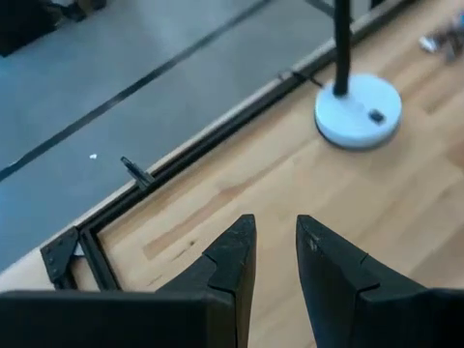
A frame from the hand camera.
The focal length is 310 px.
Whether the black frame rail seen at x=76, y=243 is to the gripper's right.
no
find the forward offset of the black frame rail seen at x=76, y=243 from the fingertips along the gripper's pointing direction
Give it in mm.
approx. 304 mm
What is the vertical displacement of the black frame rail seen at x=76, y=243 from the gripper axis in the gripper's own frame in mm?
196 mm down
